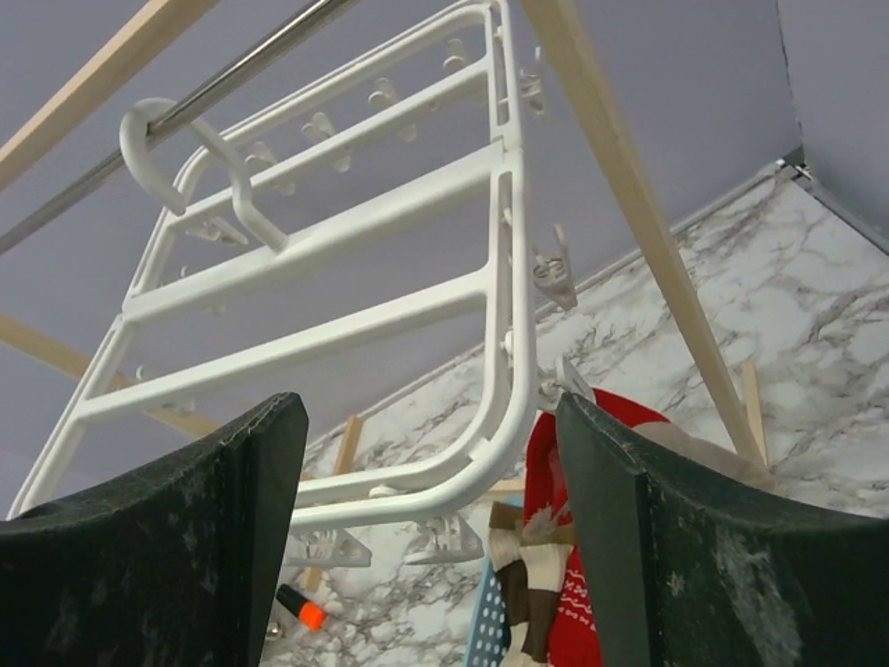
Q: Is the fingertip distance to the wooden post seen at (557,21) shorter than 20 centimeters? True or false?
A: true
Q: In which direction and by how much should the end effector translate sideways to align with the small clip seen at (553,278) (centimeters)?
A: 5.8 centimeters right
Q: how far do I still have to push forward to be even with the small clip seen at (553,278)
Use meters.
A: roughly 0.114 meters
